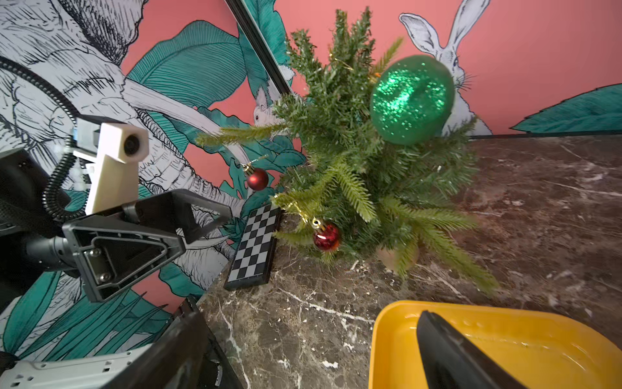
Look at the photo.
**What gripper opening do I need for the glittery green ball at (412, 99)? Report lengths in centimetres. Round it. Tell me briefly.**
I'd say 5 centimetres.

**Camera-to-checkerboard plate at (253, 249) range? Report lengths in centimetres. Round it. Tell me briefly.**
The camera is 66 centimetres from the checkerboard plate at (253, 249).

